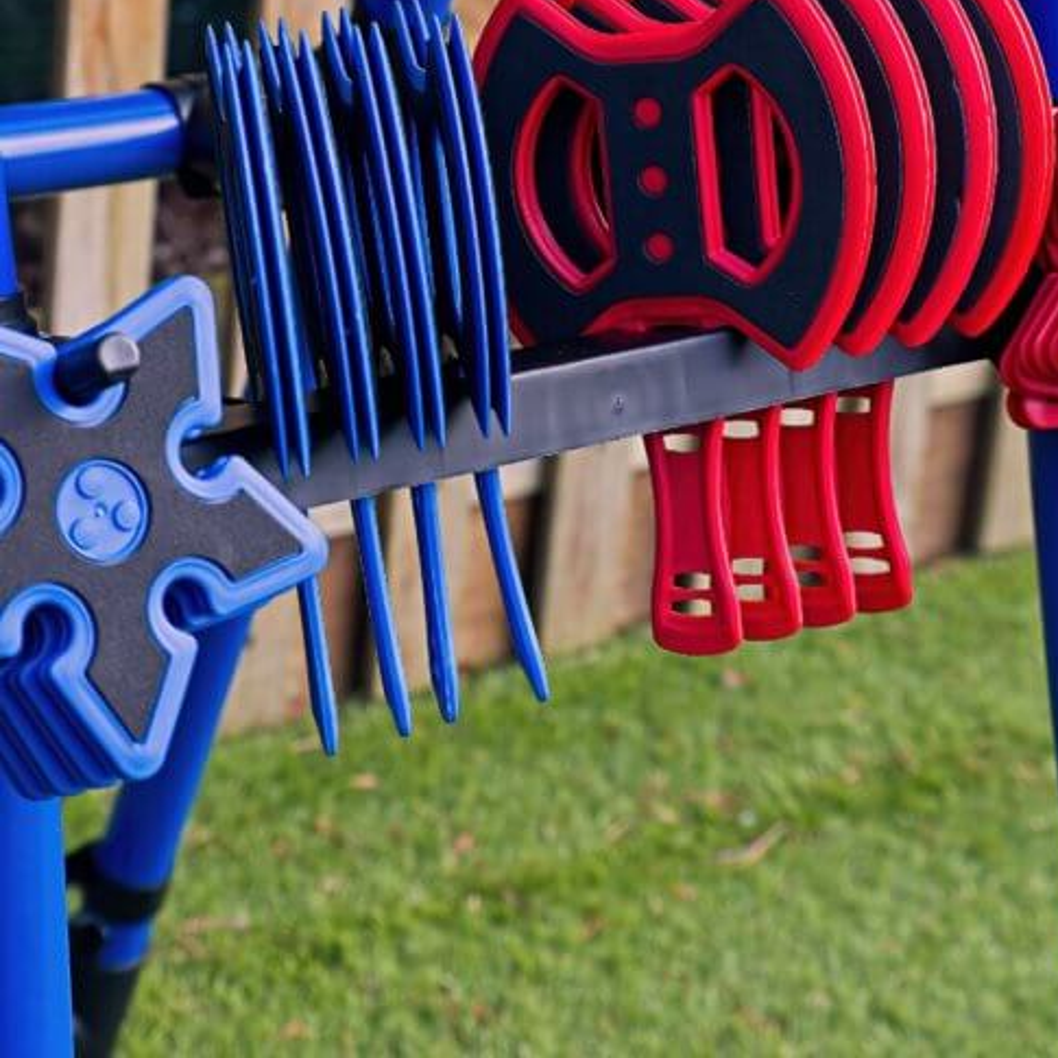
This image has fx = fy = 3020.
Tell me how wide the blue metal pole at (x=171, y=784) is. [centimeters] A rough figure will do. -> 4 centimeters
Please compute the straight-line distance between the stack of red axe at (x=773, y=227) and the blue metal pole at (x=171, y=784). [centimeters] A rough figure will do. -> 72 centimeters
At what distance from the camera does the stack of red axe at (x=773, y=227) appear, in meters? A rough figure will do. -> 1.24 meters
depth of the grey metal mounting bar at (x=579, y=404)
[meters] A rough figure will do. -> 1.22 meters
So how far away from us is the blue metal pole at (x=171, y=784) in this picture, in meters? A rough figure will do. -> 1.80 meters
